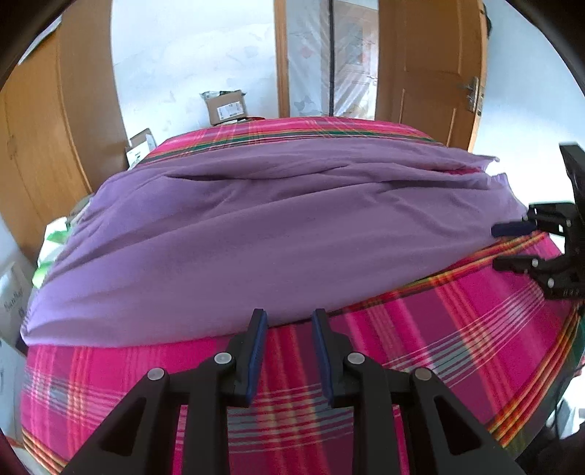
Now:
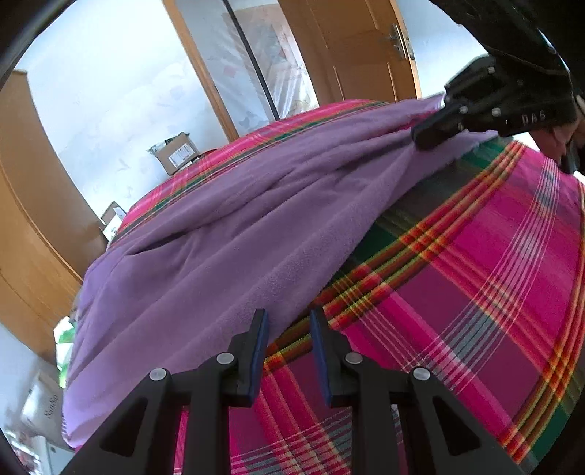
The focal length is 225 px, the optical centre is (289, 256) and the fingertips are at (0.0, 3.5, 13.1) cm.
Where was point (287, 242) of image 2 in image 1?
[322, 224]
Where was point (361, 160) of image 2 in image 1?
[406, 183]
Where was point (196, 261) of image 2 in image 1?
[231, 207]
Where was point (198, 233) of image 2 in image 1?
[240, 184]
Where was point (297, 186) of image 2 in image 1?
[345, 181]
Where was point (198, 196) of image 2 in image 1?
[245, 153]
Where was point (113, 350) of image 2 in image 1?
[113, 260]
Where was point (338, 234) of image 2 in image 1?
[369, 237]
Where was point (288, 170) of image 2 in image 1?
[342, 164]
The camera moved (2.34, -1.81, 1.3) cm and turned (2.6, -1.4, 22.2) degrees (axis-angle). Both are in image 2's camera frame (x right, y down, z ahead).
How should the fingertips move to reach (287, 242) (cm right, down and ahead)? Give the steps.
Same point in image 1: (322, 224)
Lens distortion: small
With the camera's turn undone = (322, 224) rotated by (-2.6, 1.4, -22.2) degrees = (315, 223)
Disparity in x = 315 - 287 = 28 px
Pixels from centre = 315 - 289 = 26 px
Depth = (focal length * move right - pixels from centre * move ahead) / disparity = (225 * 2.34 - 26 * 1.3) / 28 = (526.5 - 33.8) / 28 = 492.7 / 28 = 17.6 cm
Right of the camera = (x - centre x) * depth / focal length = (287 - 289) * 17.6 / 225 = -0.2 cm
Down from the camera = (y - centre y) * depth / focal length = (242 - 256) * 17.6 / 225 = -1.1 cm
From the fingertips = (right, down, depth) - fingertips = (-0.2, -1.1, 17.6) - (0.0, 3.5, 13.1) = (-0.2, -4.6, 4.5) cm
Between the fingers? no
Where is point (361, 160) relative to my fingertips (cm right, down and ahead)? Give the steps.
Same point in image 1: (406, 183)
Lens distortion: too large to triangulate
Depth ≈ 20.6 cm
Right of the camera ≈ 7.2 cm
Down from the camera ≈ -9.7 cm
From the fingertips = (right, down, depth) - fingertips = (7.2, -9.7, 20.6) - (0.0, 3.5, 13.1) = (7.2, -13.2, 7.5) cm
Between the fingers? no
